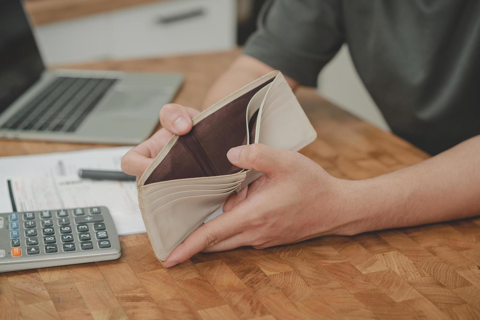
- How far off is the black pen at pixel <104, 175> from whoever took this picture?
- 97.1 centimeters
